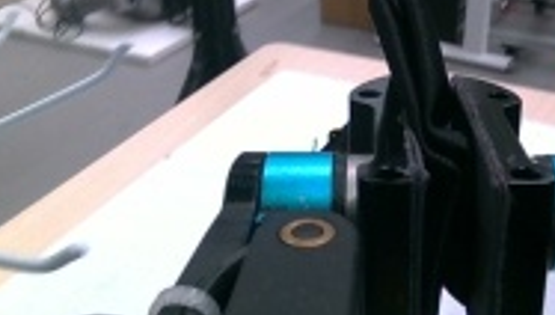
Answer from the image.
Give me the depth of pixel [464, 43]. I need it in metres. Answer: 2.156 m
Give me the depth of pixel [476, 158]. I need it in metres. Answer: 0.089 m
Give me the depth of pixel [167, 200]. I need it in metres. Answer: 0.524 m
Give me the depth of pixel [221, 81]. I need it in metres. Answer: 0.723 m
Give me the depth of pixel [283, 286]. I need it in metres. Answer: 0.065 m
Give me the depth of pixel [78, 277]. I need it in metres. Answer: 0.459 m
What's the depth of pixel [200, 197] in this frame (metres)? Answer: 0.526 m
